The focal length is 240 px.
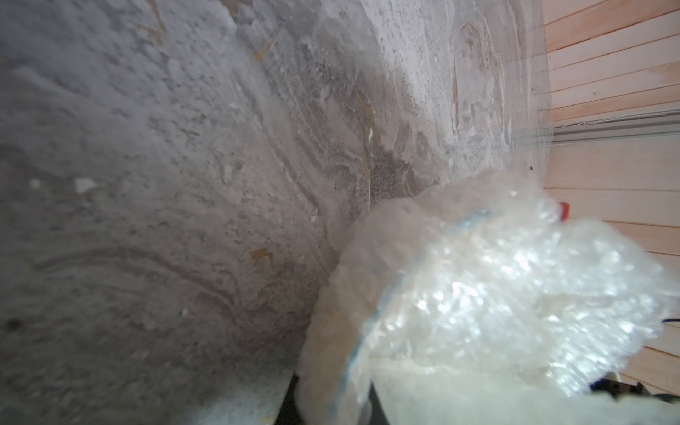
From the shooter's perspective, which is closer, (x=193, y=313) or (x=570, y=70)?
(x=193, y=313)

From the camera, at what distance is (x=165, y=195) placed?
0.068 m

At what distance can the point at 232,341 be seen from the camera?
0.282ft

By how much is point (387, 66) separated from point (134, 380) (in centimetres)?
15.9

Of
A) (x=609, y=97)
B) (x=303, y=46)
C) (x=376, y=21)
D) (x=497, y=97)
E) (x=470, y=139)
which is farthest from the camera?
(x=609, y=97)

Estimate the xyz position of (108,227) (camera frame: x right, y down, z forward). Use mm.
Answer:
(-57, 2, 61)

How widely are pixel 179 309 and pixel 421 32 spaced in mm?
183

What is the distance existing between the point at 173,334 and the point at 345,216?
0.258ft

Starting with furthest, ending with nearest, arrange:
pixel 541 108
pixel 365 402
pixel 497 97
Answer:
1. pixel 541 108
2. pixel 497 97
3. pixel 365 402

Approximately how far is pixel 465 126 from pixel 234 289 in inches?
8.61

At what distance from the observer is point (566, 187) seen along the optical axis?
60.8cm

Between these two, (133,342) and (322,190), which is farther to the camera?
(322,190)

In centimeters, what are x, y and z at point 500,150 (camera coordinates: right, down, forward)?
(20.3, -7.6, 29.0)

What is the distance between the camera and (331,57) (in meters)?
0.103

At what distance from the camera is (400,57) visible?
0.135m

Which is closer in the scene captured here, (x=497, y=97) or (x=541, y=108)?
(x=497, y=97)

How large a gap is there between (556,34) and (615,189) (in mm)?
387

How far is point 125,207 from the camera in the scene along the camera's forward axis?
0.063 metres

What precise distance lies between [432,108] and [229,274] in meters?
0.162

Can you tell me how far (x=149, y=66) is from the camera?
0.206 ft

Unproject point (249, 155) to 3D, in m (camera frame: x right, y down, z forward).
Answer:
(-0.029, -0.020, 0.083)

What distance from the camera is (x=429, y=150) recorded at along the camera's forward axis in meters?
0.169

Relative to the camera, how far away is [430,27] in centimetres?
15.4
